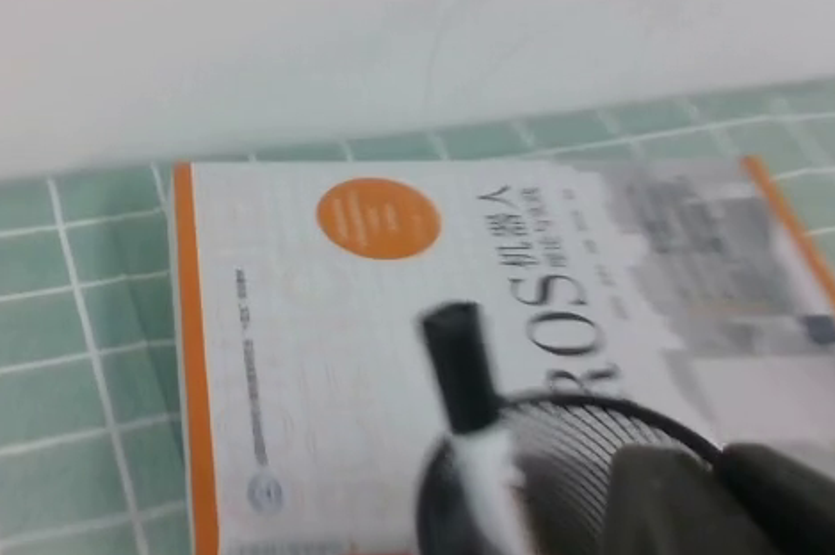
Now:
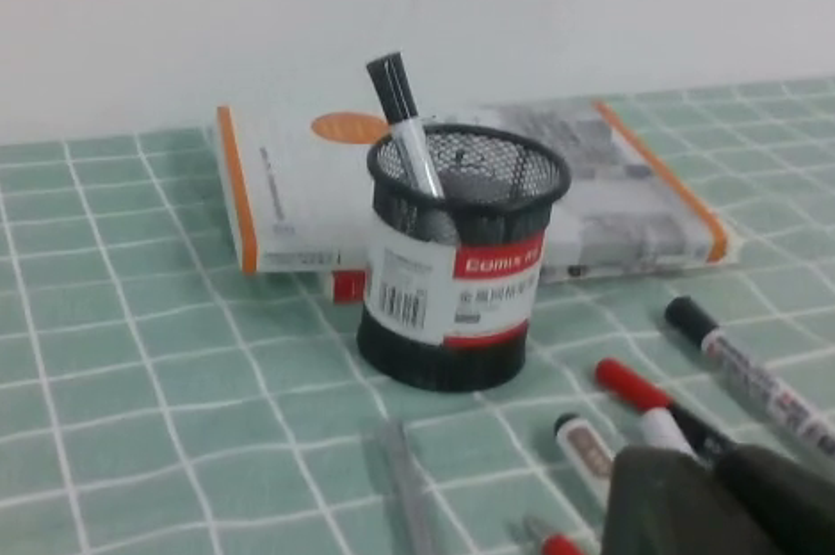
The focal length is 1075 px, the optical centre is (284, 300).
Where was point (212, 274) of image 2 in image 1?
[152, 526]
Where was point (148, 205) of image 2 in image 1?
[62, 348]
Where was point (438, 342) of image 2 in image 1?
out of view
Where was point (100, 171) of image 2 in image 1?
out of view
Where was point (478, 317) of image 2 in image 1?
out of view
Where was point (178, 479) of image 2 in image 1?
out of view
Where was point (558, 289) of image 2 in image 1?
out of view
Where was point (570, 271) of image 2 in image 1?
hidden
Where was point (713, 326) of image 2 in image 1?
out of view
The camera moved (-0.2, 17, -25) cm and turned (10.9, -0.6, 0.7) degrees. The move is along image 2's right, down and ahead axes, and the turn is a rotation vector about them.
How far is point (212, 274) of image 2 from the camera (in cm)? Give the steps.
Same point in image 1: (152, 526)
Lens distortion: small
Corrected for the turn = (152, 526) rotated by (-10.9, 0.6, -0.7) degrees = (160, 753)
Parallax in y = 753 - 274 = 479 px
Pixels from centre = 753 - 300 = 453 px
Depth = (focal length * move down - pixels from centre * move ahead) / parallax = (1075 * 17 - 453 * (-25)) / 479 = (18275 - (-11325)) / 479 = 29600 / 479 = 61.8 cm
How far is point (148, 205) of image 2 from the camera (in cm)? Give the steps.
Same point in image 1: (62, 348)
Lens distortion: small
Corrected for the turn = (62, 348) rotated by (-10.9, 0.6, -0.7) degrees = (70, 560)
Parallax in y = 560 - 205 = 355 px
Pixels from centre = 560 - 300 = 260 px
Depth = (focal length * move down - pixels from centre * move ahead) / parallax = (1075 * 17 - 260 * (-25)) / 355 = (18275 - (-6500)) / 355 = 24775 / 355 = 69.8 cm
